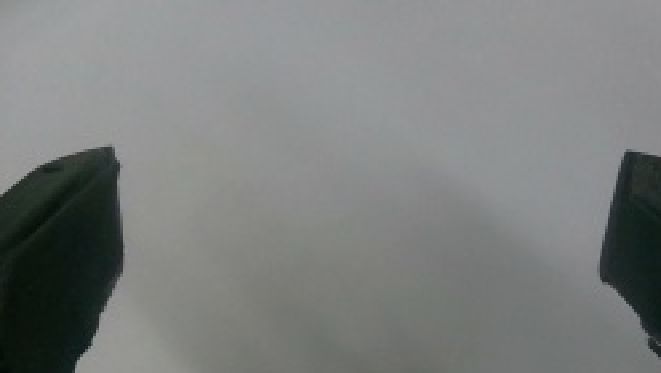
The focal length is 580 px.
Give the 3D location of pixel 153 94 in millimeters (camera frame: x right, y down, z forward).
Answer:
(-78, -40, 248)

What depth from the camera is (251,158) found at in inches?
9.15

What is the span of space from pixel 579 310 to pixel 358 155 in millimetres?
96

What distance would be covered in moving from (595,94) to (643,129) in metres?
0.023

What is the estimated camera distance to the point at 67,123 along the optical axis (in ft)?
0.792

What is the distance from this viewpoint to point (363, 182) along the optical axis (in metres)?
0.228

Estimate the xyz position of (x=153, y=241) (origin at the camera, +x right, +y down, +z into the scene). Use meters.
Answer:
(-0.067, 0.020, 0.216)

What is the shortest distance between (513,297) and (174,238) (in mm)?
123

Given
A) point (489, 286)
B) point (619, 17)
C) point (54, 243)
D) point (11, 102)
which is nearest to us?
point (54, 243)

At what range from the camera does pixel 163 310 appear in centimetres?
20.3

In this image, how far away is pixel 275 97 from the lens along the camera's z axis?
0.248 m

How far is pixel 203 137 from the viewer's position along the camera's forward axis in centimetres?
23.8

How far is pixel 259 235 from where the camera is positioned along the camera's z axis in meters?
0.217

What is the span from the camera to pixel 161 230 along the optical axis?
21.8cm

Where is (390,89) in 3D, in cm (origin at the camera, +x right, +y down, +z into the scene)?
(2.5, -4.2, 25.0)

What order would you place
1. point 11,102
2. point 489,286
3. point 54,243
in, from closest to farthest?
point 54,243
point 489,286
point 11,102

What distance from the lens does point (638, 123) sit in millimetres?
240

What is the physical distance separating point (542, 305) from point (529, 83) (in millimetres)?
97

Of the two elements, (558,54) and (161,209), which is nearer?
(161,209)

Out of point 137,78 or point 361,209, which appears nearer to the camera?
point 361,209

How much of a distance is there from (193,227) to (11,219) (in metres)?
0.150
